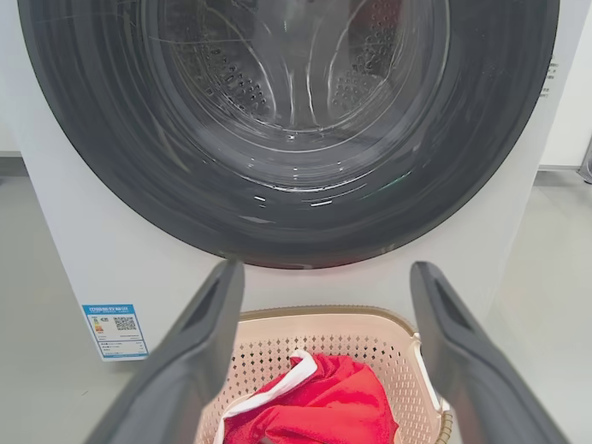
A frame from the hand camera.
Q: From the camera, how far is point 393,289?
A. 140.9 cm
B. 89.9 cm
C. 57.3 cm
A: C.
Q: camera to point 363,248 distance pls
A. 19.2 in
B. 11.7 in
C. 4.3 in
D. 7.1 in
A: A.
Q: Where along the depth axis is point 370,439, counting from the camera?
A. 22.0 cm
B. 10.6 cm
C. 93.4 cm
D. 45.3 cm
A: D.
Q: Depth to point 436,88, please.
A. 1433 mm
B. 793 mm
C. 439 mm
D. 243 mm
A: C.
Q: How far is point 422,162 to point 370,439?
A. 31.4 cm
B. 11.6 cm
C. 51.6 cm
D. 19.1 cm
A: A.
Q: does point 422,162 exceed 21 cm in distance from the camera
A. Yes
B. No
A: A.
